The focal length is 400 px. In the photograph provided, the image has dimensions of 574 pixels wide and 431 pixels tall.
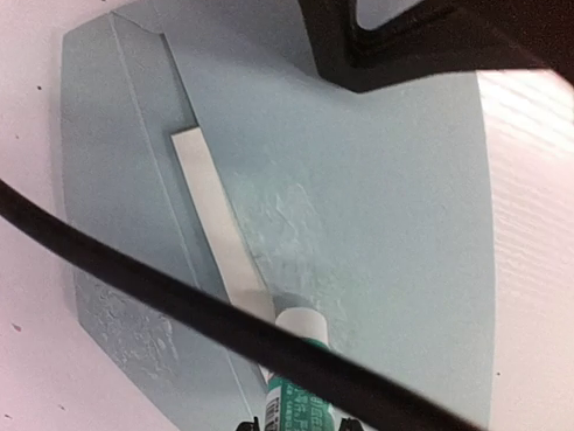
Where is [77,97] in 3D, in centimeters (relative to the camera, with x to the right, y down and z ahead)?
(-7.5, -4.2, 12.4)

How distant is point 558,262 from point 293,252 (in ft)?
0.333

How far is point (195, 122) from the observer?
12.4 centimetres

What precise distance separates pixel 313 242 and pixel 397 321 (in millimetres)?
46

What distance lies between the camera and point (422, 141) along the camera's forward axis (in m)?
0.117

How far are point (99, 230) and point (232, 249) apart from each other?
5.5 cm

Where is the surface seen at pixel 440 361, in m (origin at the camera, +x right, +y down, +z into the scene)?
(0.063, 0.060, 0.148)

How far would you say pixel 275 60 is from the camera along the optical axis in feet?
0.371

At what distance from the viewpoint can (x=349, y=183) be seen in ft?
0.409

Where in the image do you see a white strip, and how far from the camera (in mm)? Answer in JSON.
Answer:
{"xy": [210, 217], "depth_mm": 134}

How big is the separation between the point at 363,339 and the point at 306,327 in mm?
31

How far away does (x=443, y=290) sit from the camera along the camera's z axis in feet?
0.445

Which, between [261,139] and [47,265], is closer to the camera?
[261,139]

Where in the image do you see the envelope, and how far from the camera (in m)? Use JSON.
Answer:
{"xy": [394, 211], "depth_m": 0.126}

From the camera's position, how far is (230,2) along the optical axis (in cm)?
10.8

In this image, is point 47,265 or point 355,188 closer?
point 355,188

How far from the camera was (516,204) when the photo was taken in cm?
12.1

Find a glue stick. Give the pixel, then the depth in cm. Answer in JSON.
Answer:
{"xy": [295, 422], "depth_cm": 8.4}

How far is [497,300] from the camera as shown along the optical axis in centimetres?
13.5

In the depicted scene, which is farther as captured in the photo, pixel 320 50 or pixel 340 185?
pixel 340 185
